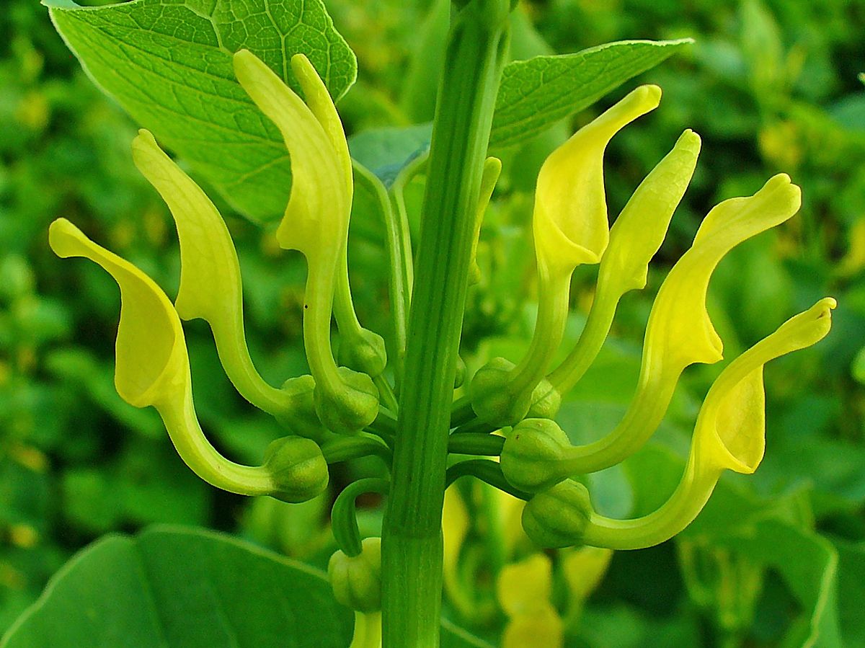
The distance between the lens and the flower lip at (138,320) is 11.6 cm.
Relative to the camera, the green leaf at (567,85) sits at a depth of 13.6 cm.
The pale yellow petal at (308,164) sits 11.3 cm from the camera.
distance from the green leaf at (567,85) to the surface at (506,393) is roughly 3.2 cm
Along the camera's viewing axis, the surface at (681,303) is 11.9 cm out.
The surface at (482,100) is at a depth of 11.3 cm.
